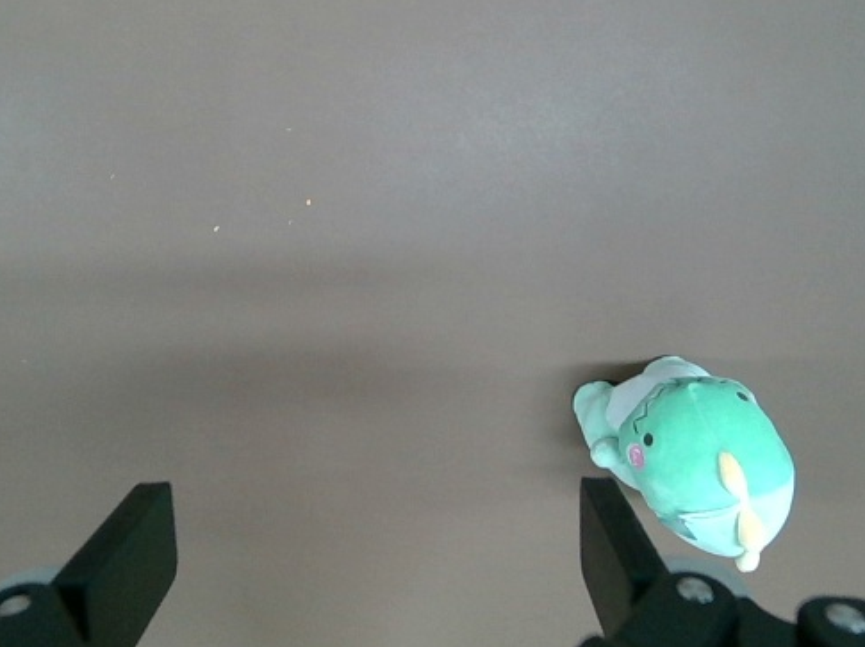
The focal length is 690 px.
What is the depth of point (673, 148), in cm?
58.0
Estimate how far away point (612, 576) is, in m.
0.128
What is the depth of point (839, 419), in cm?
59.9
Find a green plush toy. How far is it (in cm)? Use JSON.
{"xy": [682, 434], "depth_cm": 42.9}
